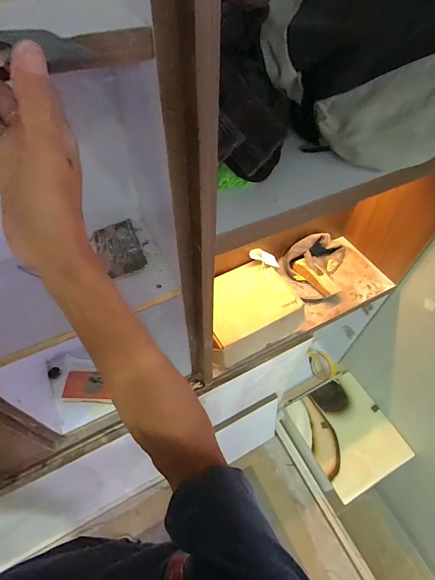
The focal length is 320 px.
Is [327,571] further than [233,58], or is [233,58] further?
[327,571]

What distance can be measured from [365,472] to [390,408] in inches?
10.99

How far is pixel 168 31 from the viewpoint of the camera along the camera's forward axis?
25.9 cm

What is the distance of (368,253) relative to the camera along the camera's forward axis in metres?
1.035

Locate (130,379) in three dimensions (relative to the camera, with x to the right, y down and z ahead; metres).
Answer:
(-0.078, 0.079, 0.283)

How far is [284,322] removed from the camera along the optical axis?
0.871 metres

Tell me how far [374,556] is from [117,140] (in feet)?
6.757

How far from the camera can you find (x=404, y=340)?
109.7 centimetres

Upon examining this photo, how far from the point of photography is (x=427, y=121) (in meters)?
0.455

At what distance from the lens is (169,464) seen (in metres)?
0.343

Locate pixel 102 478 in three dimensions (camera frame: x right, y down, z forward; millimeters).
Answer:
(-451, 741, 1251)

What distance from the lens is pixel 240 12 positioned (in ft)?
1.307

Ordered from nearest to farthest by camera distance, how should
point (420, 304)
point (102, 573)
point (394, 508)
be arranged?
point (102, 573) → point (420, 304) → point (394, 508)

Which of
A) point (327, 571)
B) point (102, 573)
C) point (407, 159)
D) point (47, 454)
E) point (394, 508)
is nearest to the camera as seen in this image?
point (102, 573)

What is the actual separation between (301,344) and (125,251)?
1.896ft

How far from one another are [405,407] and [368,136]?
117.8cm

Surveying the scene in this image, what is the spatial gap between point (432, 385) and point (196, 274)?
1.051m

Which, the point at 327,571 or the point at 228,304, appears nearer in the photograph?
the point at 228,304

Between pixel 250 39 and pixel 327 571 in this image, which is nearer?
pixel 250 39

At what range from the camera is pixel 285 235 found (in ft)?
3.205

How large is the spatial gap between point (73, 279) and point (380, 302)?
1.117m

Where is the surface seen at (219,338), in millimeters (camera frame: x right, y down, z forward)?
(6, 122, 807)

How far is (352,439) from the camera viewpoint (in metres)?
1.345
